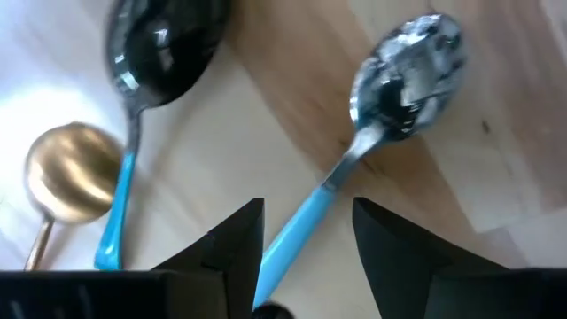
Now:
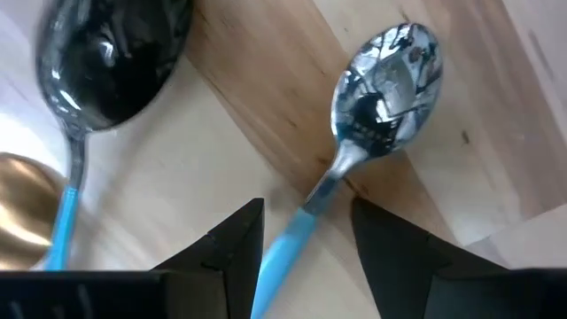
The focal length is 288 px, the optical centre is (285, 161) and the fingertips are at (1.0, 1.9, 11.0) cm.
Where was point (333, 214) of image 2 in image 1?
[351, 190]
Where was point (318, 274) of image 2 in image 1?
[334, 243]
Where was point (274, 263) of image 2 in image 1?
[290, 236]
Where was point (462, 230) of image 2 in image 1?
[477, 217]
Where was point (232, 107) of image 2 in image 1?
[264, 90]
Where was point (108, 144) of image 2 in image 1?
[160, 119]
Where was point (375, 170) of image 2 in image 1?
[392, 153]
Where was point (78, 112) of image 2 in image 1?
[137, 91]
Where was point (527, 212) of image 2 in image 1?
[547, 204]
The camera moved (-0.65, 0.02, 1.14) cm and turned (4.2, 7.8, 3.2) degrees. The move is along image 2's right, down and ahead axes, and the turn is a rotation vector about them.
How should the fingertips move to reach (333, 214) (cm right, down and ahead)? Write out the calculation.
Same point in image 1: (351, 190)
Lens distortion: small
Without the rotation = (351, 190) rotated by (-4.2, -7.8, -3.2) degrees = (313, 208)
Disparity in x = 313 - 333 = -20 px
Pixels from centre = 313 - 285 = 28 px
Depth = (focal length · move right - pixels from centre · move ahead) / disparity = (288 · (-0.65) - 28 · 1.14) / (-20) = (-187.2 - 31.92) / (-20) = -219.12 / (-20) = 11.0 cm
Right of the camera = (x - centre x) · depth / focal length = (333 - 285) · 11.0 / 288 = 1.8 cm
Down from the camera = (y - centre y) · depth / focal length = (214 - 161) · 11.0 / 288 = 2.0 cm
From the fingertips = (right, down, depth) - fingertips = (1.8, 2.0, 11.0) - (1.0, 1.9, 11.0) = (0.8, 0.1, 0.0) cm
Would the fingertips close on that exact spot? yes
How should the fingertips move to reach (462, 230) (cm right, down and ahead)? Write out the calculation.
Same point in image 1: (477, 217)
Lens distortion: small
Without the rotation = (477, 217) rotated by (-4.2, -7.8, -3.2) degrees = (430, 225)
Disparity in x = 430 - 462 = -32 px
Pixels from centre = 430 - 285 = 145 px
Depth = (focal length · move right - pixels from centre · move ahead) / disparity = (288 · (-0.65) - 145 · 1.14) / (-32) = (-187.2 - 165.3) / (-32) = -352.5 / (-32) = 11.0 cm
Right of the camera ≈ 6.9 cm
Down from the camera ≈ 2.7 cm
From the fingertips = (right, down, depth) - fingertips = (6.9, 2.7, 11.0) - (1.0, 1.9, 11.0) = (5.9, 0.8, 0.0) cm
Would the fingertips close on that exact spot? no
